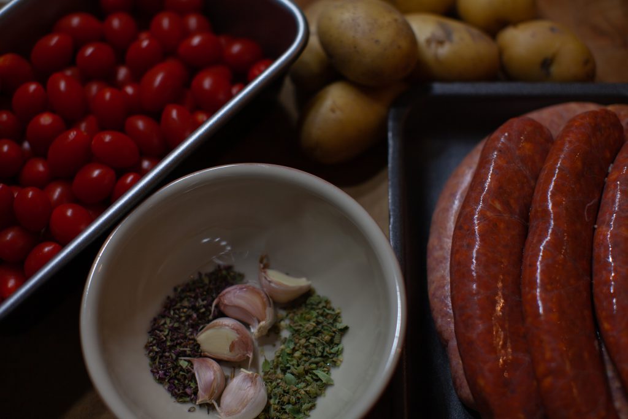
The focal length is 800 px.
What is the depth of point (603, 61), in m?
0.502
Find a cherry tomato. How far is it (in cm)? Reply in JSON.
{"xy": [162, 84], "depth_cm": 43.5}
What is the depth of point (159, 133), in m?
0.431
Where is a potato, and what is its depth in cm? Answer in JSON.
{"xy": [345, 121], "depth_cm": 44.4}
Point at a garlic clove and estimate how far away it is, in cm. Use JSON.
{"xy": [247, 307], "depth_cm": 38.8}
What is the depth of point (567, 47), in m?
0.461
